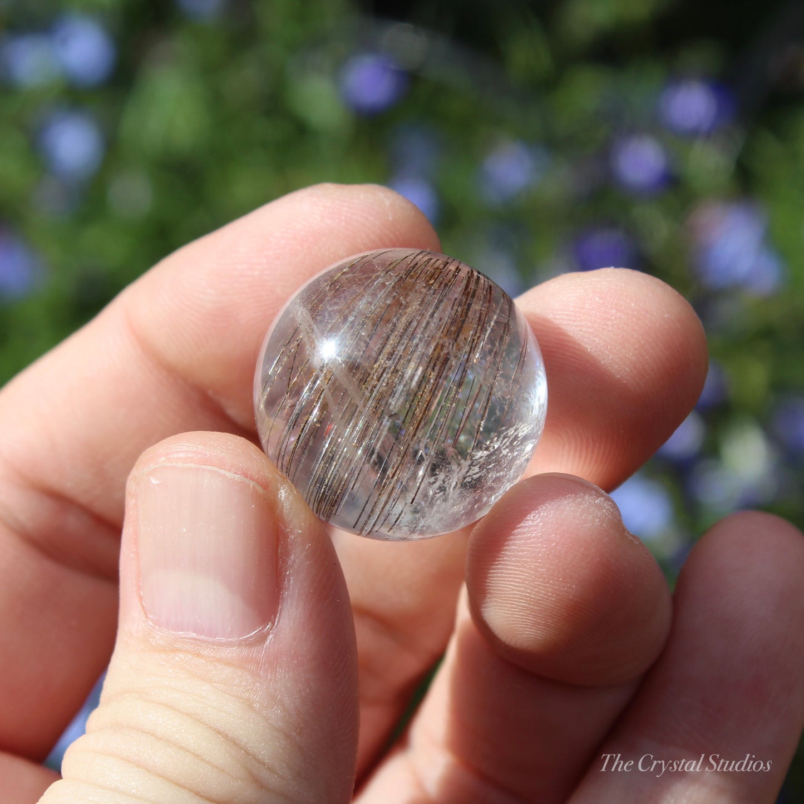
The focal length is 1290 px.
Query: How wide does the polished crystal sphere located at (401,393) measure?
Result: 2.5 centimetres or so.
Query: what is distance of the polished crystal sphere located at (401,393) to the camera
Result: Close to 11.0 centimetres.
